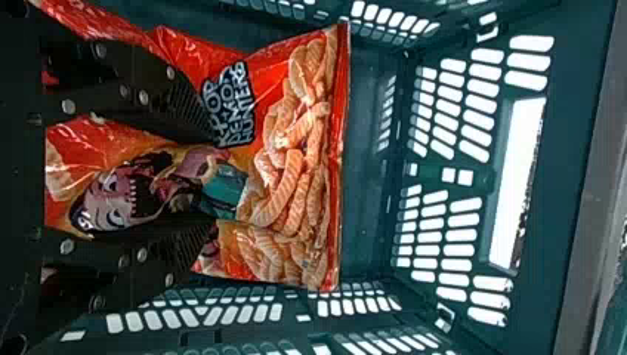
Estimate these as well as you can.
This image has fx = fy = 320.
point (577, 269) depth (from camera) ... 0.137 meters
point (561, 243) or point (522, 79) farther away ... Point (522, 79)
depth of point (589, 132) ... 0.137 meters
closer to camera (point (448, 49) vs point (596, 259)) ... Point (596, 259)
